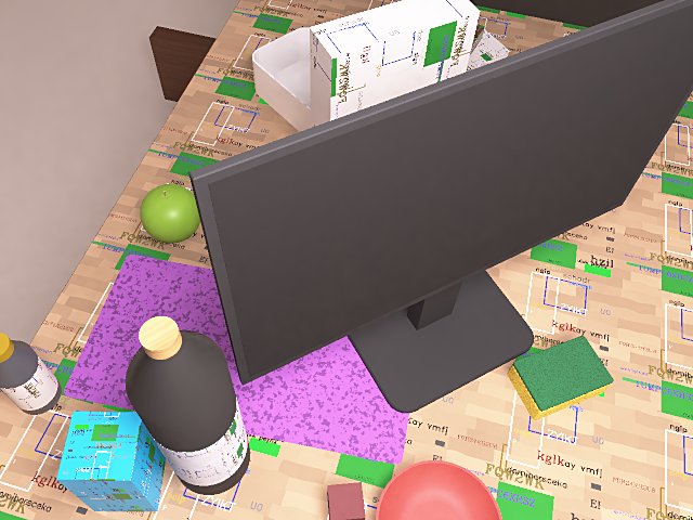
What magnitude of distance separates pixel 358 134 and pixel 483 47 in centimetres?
78.4

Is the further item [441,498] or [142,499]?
[441,498]

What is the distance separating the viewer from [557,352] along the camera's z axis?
0.813m

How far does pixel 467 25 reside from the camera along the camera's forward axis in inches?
31.94

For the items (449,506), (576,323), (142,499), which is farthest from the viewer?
(576,323)

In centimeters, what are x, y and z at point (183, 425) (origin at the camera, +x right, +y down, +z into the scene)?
(-13.8, 14.0, 55.2)

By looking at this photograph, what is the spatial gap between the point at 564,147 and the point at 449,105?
202 mm

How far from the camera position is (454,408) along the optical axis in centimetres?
80.6

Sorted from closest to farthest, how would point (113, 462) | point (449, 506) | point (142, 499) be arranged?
point (113, 462) → point (142, 499) → point (449, 506)

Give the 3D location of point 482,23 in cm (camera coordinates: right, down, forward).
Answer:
(25.8, -44.9, 123.7)

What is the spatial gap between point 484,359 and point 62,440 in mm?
522

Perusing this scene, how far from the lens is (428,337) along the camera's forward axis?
849mm

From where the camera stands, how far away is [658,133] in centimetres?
73.0

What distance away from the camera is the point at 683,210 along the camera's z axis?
0.997 m

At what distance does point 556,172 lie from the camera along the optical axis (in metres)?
0.674

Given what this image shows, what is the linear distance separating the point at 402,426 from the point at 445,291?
171mm

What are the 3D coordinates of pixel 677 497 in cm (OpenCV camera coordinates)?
(38.4, 27.6, 75.6)

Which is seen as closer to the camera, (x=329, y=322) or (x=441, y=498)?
(x=329, y=322)

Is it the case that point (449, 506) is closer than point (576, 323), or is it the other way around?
point (449, 506)

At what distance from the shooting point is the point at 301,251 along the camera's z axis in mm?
546

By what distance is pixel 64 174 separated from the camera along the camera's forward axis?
83.79 inches

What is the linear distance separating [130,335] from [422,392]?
0.382 m
